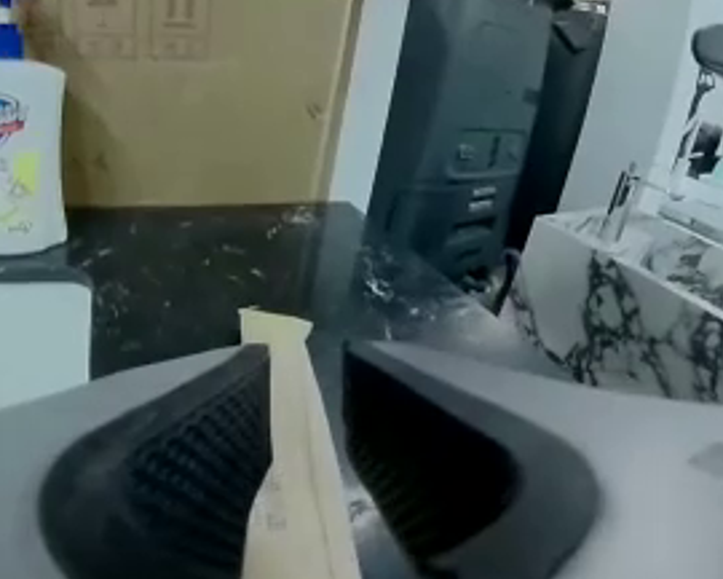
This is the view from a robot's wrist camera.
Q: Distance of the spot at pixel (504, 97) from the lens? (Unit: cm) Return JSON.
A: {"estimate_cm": 94.2}
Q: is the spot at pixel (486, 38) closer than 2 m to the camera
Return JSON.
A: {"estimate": true}
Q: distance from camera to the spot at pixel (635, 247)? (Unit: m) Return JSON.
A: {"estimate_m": 0.854}
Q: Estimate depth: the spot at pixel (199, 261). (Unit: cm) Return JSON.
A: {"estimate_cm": 31.3}
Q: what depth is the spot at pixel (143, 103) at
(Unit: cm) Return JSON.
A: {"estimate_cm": 28.5}
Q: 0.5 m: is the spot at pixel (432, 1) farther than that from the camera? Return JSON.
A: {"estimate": true}
